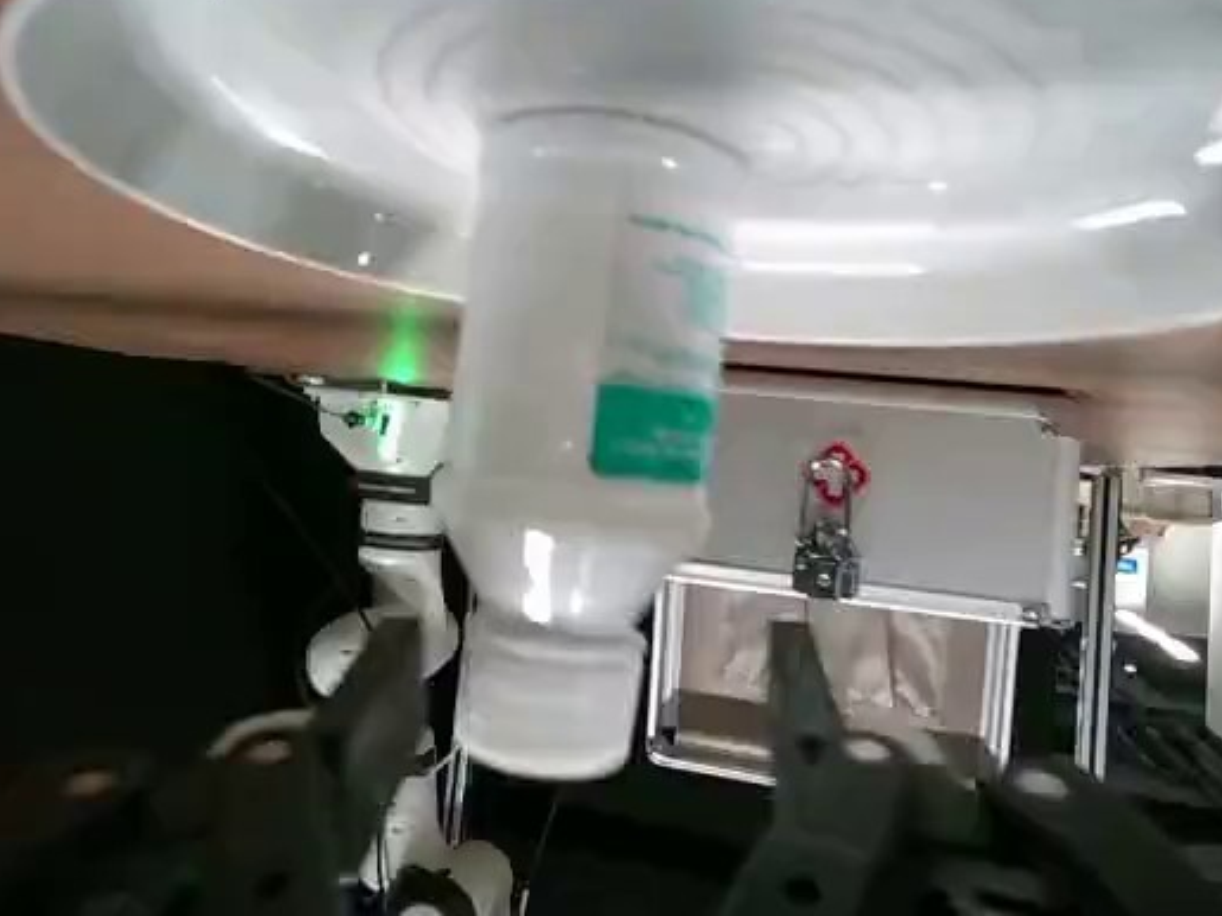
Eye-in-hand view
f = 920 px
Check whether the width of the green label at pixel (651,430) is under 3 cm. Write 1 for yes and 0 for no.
1

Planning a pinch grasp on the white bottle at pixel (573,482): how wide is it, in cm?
4.2 cm

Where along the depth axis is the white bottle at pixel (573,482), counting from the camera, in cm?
13.9 cm

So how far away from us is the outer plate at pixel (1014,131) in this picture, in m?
0.134 m

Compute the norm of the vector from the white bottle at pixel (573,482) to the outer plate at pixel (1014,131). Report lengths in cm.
8.3 cm

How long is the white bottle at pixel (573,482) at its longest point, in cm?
10.6 cm

